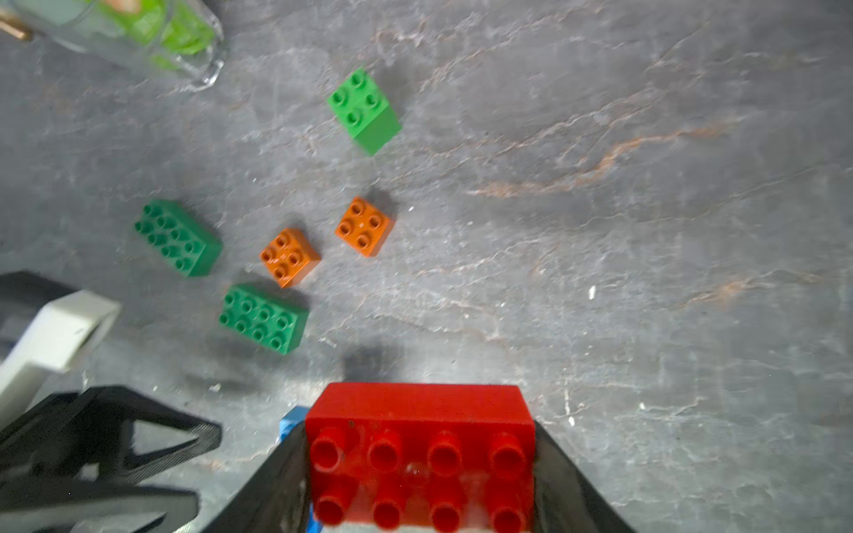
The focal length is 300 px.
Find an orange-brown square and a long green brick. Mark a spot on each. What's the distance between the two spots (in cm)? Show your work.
Orange-brown square: at (288, 256), depth: about 22.6 cm
Long green brick: at (262, 317), depth: about 23.3 cm
Difference in the image plane: about 5.0 cm
Depth difference = 23.3 - 22.6 = 0.7 cm
Distance = sqrt(difference in the image plane^2 + depth difference^2) = sqrt(5.0^2 + 0.7^2) = 5.0 cm
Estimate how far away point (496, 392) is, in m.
0.092
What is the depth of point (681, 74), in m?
0.200
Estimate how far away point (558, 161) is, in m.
0.214
